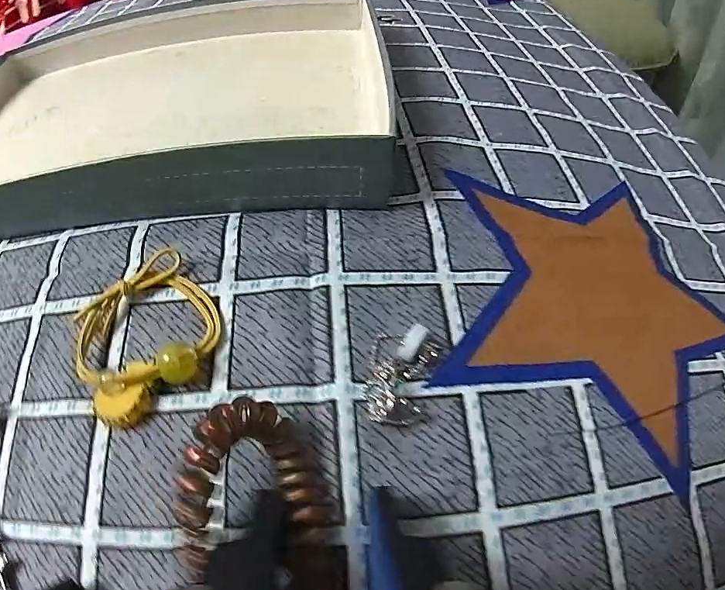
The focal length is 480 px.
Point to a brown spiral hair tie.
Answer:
(255,470)

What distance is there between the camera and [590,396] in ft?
0.478

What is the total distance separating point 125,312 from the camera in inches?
6.21

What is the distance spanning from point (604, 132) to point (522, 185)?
0.341ft

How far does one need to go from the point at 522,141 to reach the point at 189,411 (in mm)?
206

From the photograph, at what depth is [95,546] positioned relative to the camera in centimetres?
10.8

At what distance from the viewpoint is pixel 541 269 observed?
7.03 inches

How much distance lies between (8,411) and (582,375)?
203 mm

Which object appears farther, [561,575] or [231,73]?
[231,73]

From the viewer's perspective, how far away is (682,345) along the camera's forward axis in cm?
16.3

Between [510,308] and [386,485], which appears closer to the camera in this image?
[386,485]

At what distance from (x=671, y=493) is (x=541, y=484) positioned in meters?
0.052

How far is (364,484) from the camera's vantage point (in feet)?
0.409

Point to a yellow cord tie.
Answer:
[146, 341]

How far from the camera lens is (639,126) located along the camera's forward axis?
27.1cm

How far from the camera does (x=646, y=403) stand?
14.5cm

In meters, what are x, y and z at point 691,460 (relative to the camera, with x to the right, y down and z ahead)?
(0.119, 0.051, 0.133)

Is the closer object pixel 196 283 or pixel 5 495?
pixel 5 495

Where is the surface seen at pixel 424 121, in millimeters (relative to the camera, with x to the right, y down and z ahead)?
(33, -91, 237)

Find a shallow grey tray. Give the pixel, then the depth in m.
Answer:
[146, 185], 0.171 m
